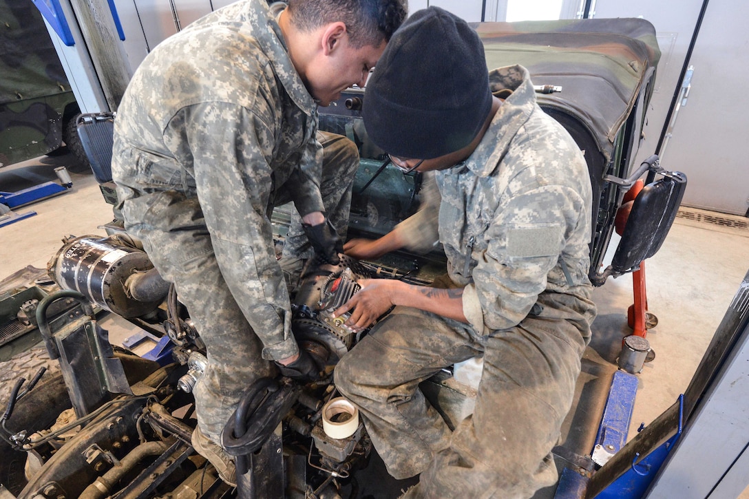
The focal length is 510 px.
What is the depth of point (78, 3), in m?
2.761
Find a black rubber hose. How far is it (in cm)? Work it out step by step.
Location: (146, 286)
Edge pixels: (125, 285), (169, 287)
Size in pixels = √((169 - 125)² + (287 - 285)²) = 44 px
Physical size ≈ 16.2 cm
Distance = focal length × physical size / size in pixels = 510 × 16.2 / 44 = 187.8 cm
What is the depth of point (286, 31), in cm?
132.5
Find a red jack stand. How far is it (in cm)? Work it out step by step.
Location: (640, 304)
Edge pixels: (635, 183), (639, 372)
Size in pixels = √((639 - 635)² + (372 - 183)²) = 189 px
Physical size ≈ 81.0 cm
Distance = focal length × physical size / size in pixels = 510 × 81.0 / 189 = 218.6 cm
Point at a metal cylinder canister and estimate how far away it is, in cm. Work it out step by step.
Location: (101, 272)
Edge pixels: (58, 252), (160, 301)
Size in pixels = √((160 - 58)² + (301 - 252)²) = 113 px
Physical size ≈ 43.6 cm
Distance = focal length × physical size / size in pixels = 510 × 43.6 / 113 = 196.8 cm
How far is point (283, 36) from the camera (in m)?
1.319
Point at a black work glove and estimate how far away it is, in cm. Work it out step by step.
Location: (324, 241)
Edge pixels: (306, 223), (338, 263)
Size in pixels = √((338 - 306)² + (263 - 223)²) = 51 px
Physical size ≈ 16.4 cm
Distance = focal length × physical size / size in pixels = 510 × 16.4 / 51 = 164.0 cm
